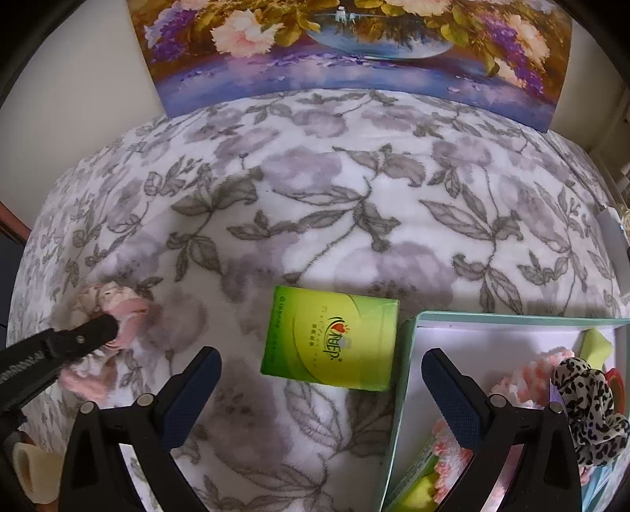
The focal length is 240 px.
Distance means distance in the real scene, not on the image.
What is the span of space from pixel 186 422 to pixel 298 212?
143 millimetres

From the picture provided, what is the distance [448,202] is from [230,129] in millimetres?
229

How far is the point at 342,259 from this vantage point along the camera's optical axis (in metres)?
0.15

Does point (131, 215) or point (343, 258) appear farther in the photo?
point (131, 215)

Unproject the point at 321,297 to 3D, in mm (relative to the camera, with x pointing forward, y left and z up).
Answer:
(119, -1, -10)

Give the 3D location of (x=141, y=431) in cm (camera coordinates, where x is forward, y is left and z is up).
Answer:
(4.6, 5.3, -4.5)

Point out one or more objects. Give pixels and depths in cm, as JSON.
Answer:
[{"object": "floral blanket", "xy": [354, 205], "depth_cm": 16.3}, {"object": "green box", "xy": [331, 339], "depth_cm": 11.1}]

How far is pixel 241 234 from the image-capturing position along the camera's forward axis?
163 mm

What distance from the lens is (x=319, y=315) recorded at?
115 mm

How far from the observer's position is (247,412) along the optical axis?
0.12 m

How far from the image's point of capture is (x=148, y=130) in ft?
0.84

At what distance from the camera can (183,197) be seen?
0.17m

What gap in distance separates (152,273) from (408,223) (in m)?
0.20

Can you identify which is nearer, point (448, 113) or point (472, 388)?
point (472, 388)

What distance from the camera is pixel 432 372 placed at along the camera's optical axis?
9.2cm

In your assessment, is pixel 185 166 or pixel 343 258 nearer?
pixel 343 258

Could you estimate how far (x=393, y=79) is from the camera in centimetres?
21.0

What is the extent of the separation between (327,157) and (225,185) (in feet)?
0.27
